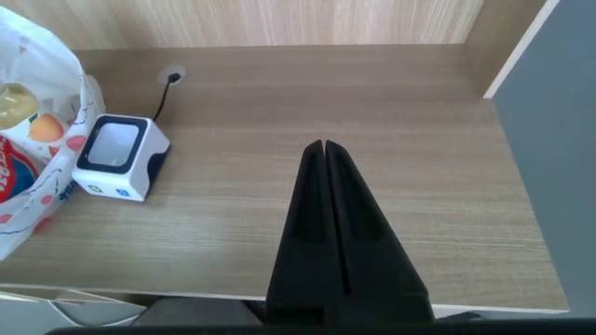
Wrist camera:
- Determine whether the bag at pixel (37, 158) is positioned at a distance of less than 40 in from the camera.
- yep
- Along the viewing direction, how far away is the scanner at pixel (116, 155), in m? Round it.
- Close to 0.42 m.
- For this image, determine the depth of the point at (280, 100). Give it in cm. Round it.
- Roughly 53 cm from the viewpoint.
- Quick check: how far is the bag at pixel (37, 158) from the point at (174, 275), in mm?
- Roughly 282 mm in a straight line.
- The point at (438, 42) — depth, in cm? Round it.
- 57 cm, roughly.
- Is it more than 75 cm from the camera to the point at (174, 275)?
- nope
